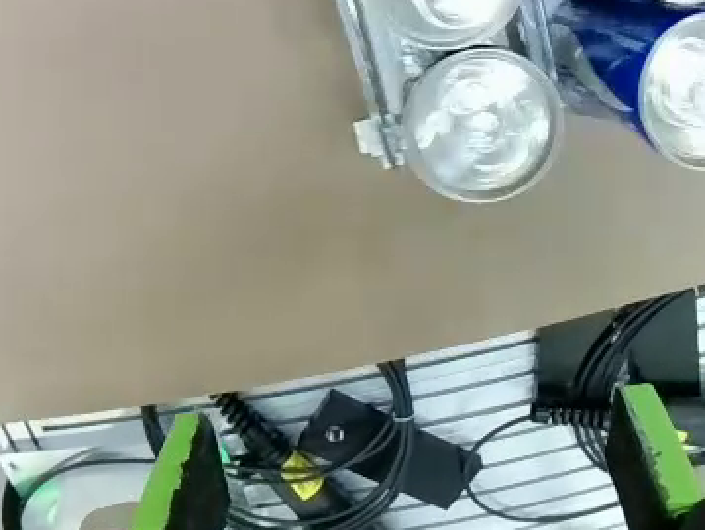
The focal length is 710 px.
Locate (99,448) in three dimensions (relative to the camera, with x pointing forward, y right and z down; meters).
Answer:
(0.619, -0.234, 0.173)

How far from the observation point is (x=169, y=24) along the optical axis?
0.337m

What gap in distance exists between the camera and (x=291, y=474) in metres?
0.592

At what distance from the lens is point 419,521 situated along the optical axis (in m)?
0.643

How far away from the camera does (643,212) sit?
370mm

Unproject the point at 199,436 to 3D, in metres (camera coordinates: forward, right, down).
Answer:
(0.134, -0.030, 0.034)

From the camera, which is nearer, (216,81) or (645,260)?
(216,81)

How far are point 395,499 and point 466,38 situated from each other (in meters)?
0.513

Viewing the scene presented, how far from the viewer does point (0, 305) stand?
40.7 cm

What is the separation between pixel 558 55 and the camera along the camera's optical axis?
305mm

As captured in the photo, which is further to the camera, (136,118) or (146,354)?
(146,354)

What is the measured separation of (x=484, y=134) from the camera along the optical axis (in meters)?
0.228

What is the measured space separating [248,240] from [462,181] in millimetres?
176

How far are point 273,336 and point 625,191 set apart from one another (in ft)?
0.699

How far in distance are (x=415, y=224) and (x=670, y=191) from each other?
14.4 cm

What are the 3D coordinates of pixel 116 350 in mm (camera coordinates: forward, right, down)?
(416, -143, 53)

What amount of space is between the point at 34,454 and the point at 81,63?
17.29 inches

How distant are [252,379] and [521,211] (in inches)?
7.27

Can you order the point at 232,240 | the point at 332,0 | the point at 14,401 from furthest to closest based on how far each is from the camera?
the point at 14,401 → the point at 232,240 → the point at 332,0

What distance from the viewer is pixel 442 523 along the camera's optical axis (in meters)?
0.644

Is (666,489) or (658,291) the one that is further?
(658,291)

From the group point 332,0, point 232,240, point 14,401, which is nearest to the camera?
point 332,0

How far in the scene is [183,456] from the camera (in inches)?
4.96
